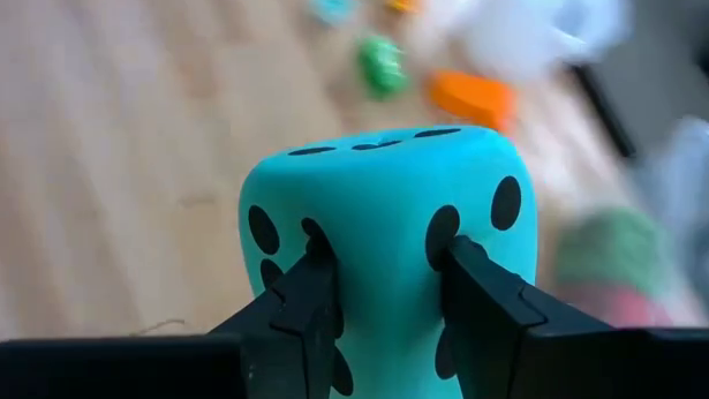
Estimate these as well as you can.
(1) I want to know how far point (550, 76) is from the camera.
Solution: 50.1 cm
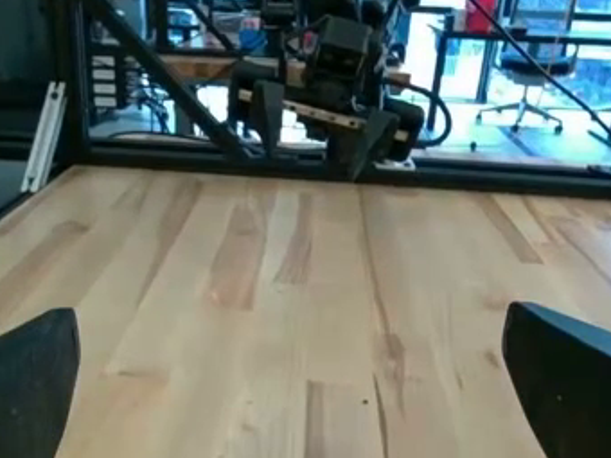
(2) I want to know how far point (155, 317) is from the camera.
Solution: 43.0 cm
